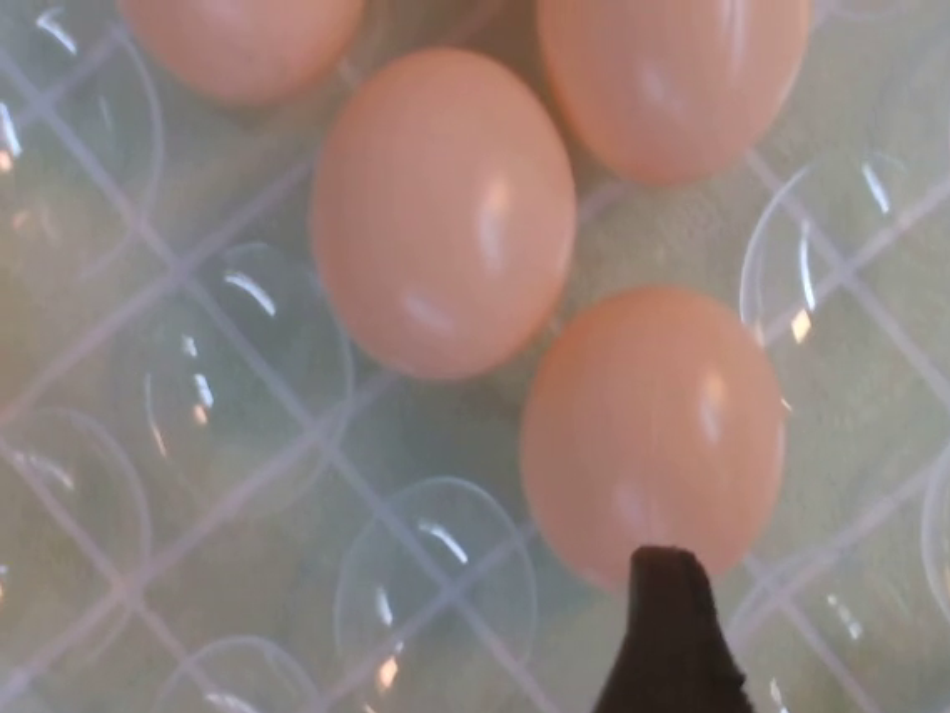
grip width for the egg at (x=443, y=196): 42 mm
